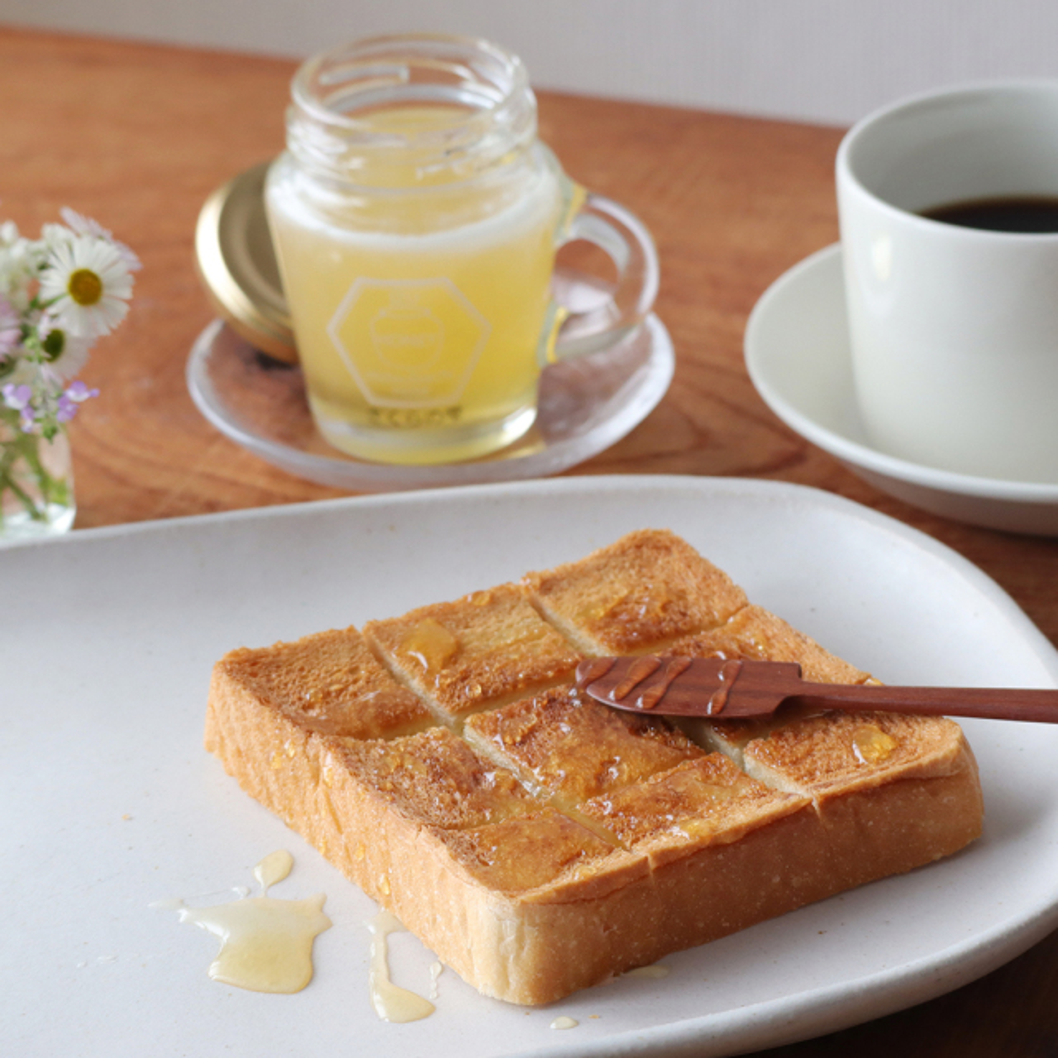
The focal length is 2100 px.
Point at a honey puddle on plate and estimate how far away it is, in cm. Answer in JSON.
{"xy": [262, 933], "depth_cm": 39.6}
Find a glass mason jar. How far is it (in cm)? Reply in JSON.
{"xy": [432, 247], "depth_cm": 48.6}
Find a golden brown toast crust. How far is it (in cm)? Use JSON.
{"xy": [576, 776], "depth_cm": 40.4}
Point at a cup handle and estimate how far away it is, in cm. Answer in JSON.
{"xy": [620, 293], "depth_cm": 53.2}
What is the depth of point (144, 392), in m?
0.55
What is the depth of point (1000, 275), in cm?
44.6
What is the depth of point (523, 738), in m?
0.41
